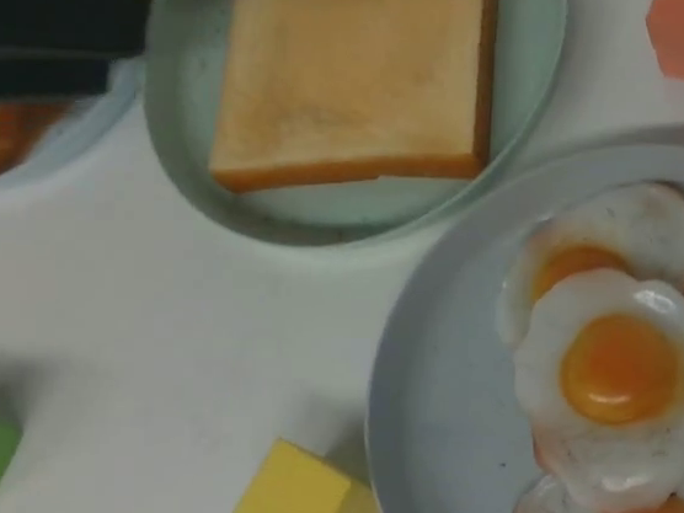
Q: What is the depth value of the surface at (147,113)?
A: roughly 50.0 centimeters
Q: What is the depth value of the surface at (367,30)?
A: roughly 44.0 centimeters
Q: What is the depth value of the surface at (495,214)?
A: roughly 41.8 centimeters
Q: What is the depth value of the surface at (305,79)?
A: roughly 44.4 centimeters
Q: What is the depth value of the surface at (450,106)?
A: roughly 42.4 centimeters
